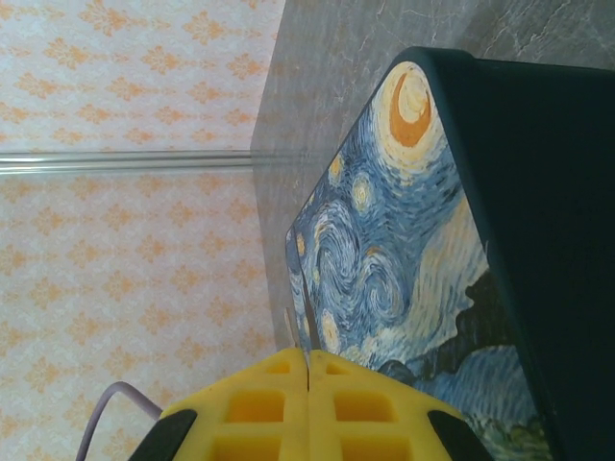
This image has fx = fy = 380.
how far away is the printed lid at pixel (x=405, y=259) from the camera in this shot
about 10.8 centimeters

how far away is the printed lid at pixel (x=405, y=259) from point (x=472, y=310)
about 2.8 centimeters

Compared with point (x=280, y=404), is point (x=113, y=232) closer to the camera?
no

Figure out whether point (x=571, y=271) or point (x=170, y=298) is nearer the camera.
point (x=571, y=271)

